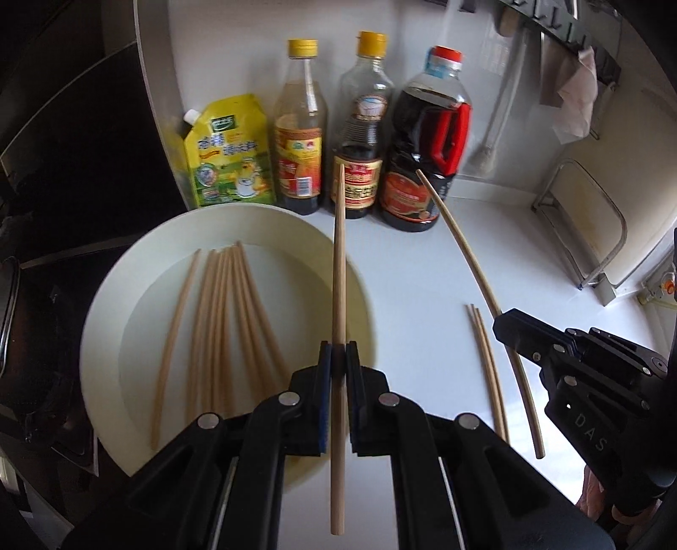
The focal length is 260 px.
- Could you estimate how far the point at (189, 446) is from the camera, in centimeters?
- About 5.5 cm.
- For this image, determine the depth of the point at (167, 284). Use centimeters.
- Depth: 26.2 cm.
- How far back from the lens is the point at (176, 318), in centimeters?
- I'd estimate 23.8 cm.
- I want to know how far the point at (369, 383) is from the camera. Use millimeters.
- Roughly 90 mm.
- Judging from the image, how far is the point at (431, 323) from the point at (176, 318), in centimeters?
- roughly 28.6 cm
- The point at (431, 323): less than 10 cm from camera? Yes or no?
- no
